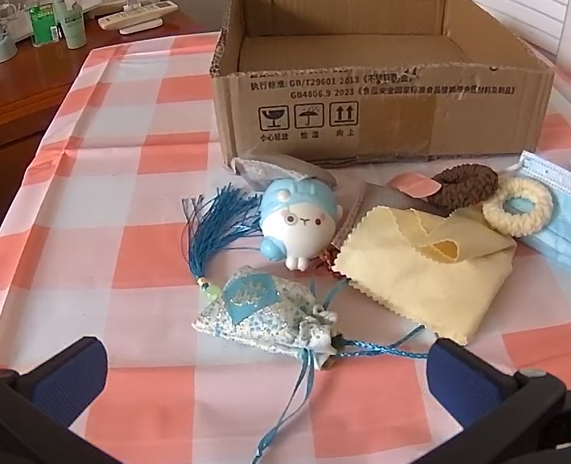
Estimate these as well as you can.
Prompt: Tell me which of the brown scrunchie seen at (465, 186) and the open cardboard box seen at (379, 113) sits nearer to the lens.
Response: brown scrunchie

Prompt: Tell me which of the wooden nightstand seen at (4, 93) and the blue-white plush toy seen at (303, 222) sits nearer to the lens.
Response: blue-white plush toy

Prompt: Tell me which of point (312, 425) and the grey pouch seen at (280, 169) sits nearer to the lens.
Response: point (312, 425)

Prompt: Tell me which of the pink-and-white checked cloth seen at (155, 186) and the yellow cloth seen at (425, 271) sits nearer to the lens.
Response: yellow cloth

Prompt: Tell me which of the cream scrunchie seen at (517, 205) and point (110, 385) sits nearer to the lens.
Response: point (110, 385)

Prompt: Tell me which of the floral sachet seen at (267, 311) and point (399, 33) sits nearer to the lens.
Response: floral sachet seen at (267, 311)

